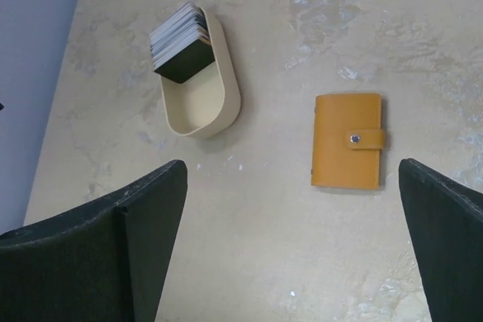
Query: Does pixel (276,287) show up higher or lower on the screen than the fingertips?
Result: lower
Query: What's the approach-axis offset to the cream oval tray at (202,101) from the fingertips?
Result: ~27.5 centimetres
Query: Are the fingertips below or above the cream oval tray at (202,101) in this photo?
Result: below
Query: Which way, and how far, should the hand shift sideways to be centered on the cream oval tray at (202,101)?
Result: 13.3 centimetres to the left
